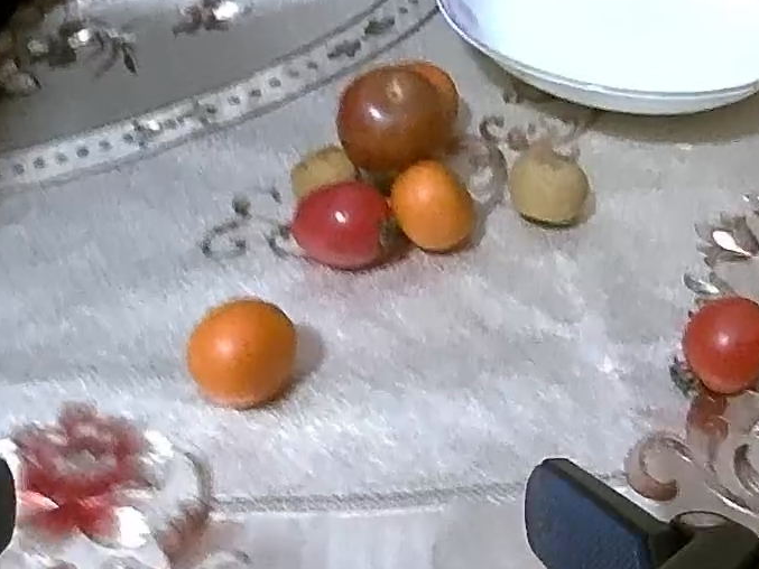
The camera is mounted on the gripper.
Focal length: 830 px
If the orange fruit near (242, 345) stays put, does the white floral plate near (635, 7) need a nudge closer to the camera or farther from the camera to meet it?
[1] closer
[2] farther
Answer: [1]
The spot occupied by the orange fruit near (242, 345) is where the red tomato near (728, 341) needs to end up; what move in the camera's left/right, up/down and forward/back directions gets it there?
[1] 140 millimetres to the left / 1 millimetre down / 28 millimetres forward
[2] 140 millimetres to the right / 1 millimetre down / 28 millimetres forward
Answer: [1]
To get to the orange fruit near (242, 345) in this view, which way must the white floral plate near (635, 7) slide, left or right?
[1] left
[2] right
Answer: [1]
Given that the dark tomato near (391, 118) won't move, must the red tomato near (728, 341) go left or right to reach it?
[1] left
[2] right
Answer: [1]
As seen in the frame, should the white floral plate near (635, 7) be carried up or down to reach the red tomato near (728, 341)?
[1] up
[2] down
Answer: [2]
For grasp planning: is the width of the orange fruit near (242, 345) less than 60 millimetres?
[1] No
[2] Yes
Answer: [2]
